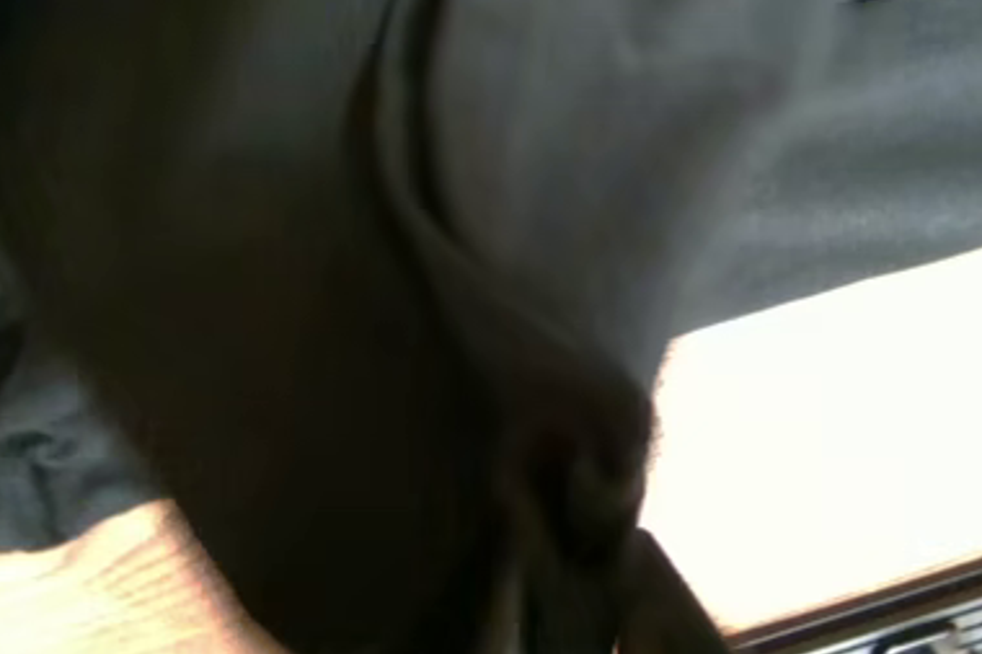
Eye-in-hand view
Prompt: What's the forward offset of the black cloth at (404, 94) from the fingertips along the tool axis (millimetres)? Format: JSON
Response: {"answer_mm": 116}

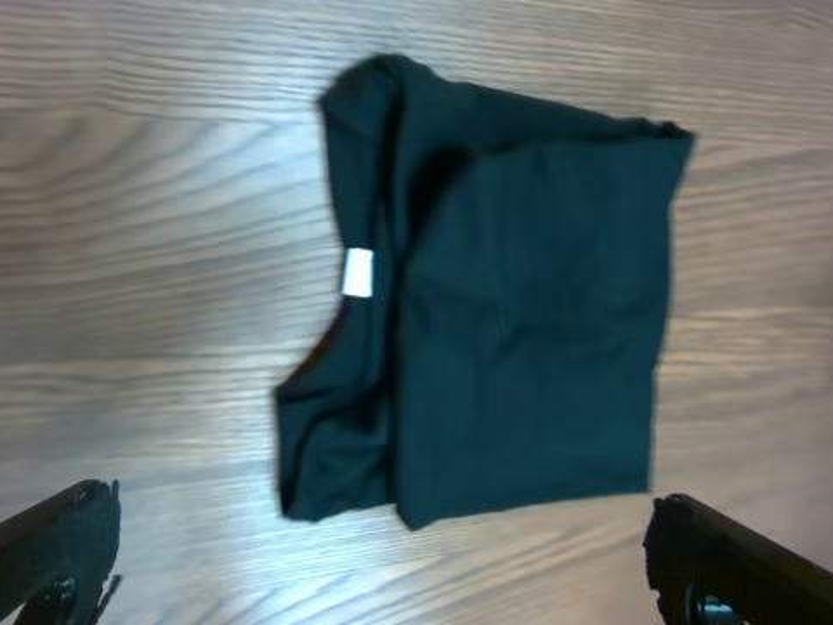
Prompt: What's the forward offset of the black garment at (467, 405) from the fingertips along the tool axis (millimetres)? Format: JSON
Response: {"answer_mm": 208}

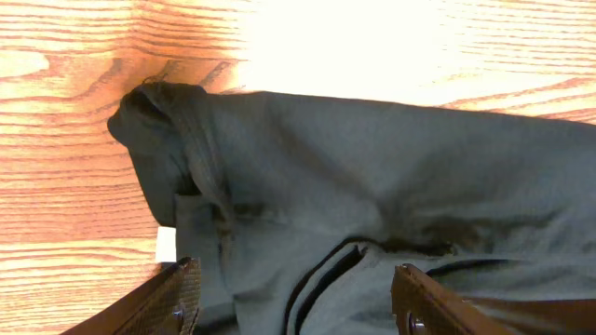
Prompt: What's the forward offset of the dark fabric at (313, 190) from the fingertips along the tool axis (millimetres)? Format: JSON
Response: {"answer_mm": 112}

